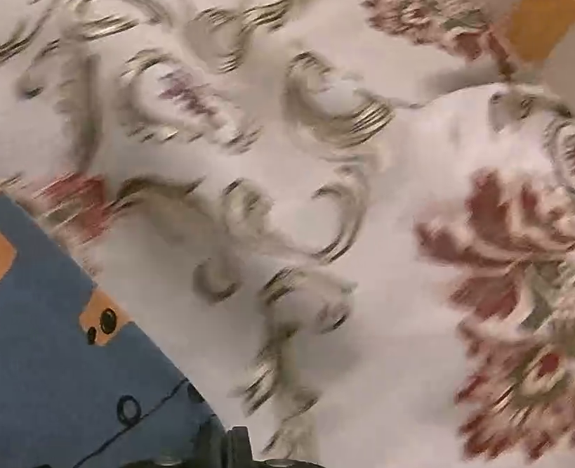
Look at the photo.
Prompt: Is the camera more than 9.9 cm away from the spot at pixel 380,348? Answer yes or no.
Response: Yes

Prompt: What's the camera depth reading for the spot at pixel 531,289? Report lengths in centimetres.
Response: Roughly 21 cm

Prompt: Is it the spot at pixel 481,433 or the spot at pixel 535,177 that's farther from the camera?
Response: The spot at pixel 535,177

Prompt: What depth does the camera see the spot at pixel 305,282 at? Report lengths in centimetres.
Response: Roughly 21 cm

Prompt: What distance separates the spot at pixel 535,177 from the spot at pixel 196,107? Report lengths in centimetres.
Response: Roughly 18 cm

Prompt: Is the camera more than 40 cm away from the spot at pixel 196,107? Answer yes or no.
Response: No

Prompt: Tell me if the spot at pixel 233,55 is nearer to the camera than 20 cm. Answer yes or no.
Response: No

